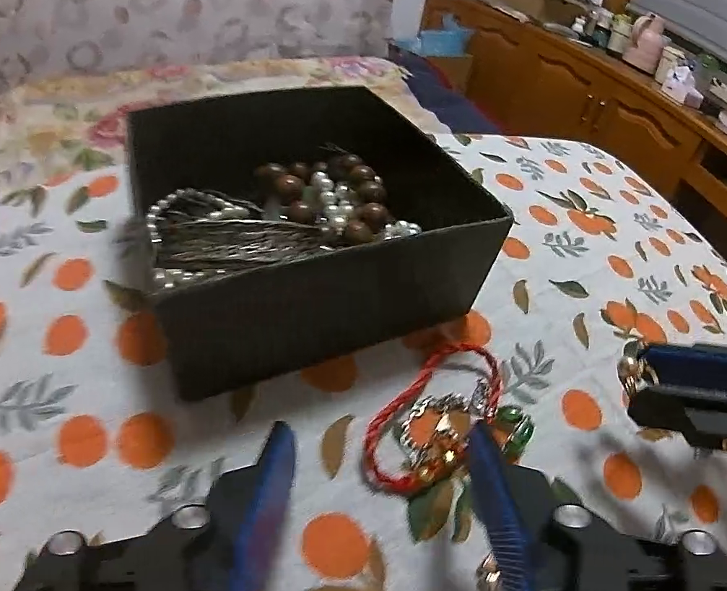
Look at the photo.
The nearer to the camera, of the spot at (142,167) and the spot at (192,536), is the spot at (192,536).
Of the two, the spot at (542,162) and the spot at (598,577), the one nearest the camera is the spot at (598,577).
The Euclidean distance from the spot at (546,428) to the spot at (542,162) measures 25.2 cm.
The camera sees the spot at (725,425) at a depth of 10.3 cm.
